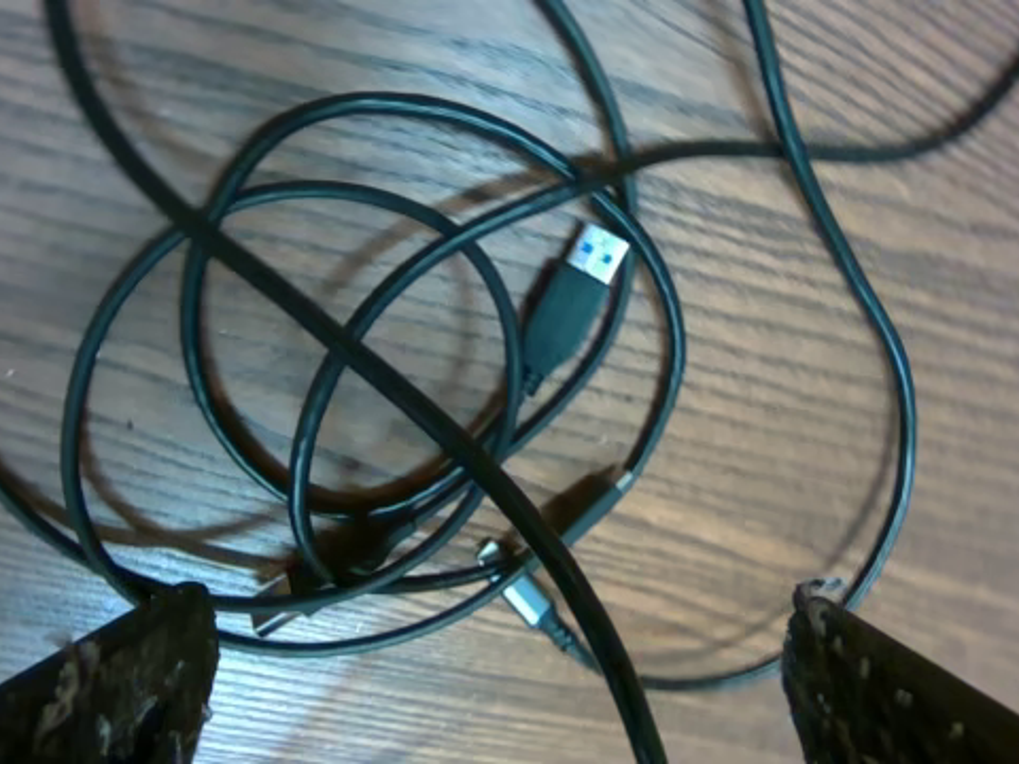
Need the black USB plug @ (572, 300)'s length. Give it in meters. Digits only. 0.045
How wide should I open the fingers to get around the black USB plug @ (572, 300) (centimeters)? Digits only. 1.5
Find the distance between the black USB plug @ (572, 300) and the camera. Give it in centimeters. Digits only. 18.1
